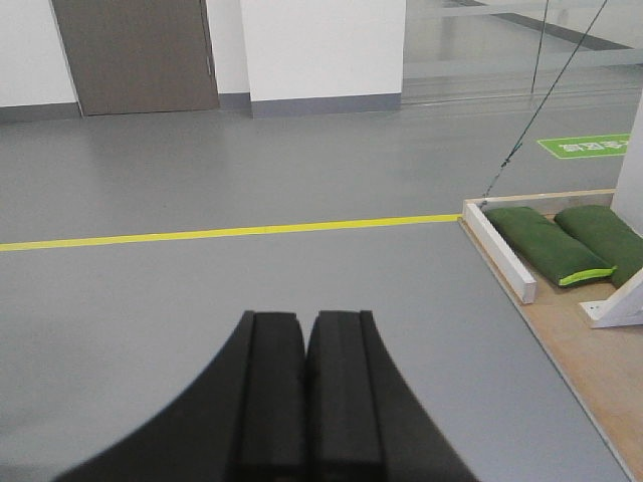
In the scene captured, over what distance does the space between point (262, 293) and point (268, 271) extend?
0.121 m

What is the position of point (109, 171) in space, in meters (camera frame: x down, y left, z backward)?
(-0.235, 1.012, -2.518)

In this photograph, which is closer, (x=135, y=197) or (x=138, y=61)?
(x=135, y=197)

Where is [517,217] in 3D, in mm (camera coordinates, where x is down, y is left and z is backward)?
(-1, -717, -1722)

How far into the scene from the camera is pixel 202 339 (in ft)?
4.596

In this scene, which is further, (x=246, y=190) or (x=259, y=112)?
(x=259, y=112)

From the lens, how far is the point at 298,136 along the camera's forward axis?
111.34 inches

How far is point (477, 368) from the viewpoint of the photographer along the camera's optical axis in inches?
49.71

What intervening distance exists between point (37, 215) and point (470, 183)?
1874 mm

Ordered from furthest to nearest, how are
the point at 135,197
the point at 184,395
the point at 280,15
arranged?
the point at 280,15 → the point at 135,197 → the point at 184,395

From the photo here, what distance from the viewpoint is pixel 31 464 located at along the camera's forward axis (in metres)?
1.086

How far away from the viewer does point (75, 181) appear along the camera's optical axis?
2422 mm

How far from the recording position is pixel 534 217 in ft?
5.658

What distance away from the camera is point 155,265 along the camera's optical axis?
1.744m

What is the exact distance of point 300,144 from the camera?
8.898ft

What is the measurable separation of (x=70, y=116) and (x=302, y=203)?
2082 mm

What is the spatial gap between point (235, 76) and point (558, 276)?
242.5 centimetres

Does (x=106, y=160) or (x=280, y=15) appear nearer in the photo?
(x=106, y=160)

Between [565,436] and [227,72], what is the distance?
2.809 meters

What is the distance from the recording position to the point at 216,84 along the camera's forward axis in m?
3.283

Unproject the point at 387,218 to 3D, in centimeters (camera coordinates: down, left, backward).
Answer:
(0.2, -30.4, -195.2)

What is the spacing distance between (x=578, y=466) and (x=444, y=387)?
0.310m

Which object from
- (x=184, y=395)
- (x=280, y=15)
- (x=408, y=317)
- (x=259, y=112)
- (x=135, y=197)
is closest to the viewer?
(x=184, y=395)
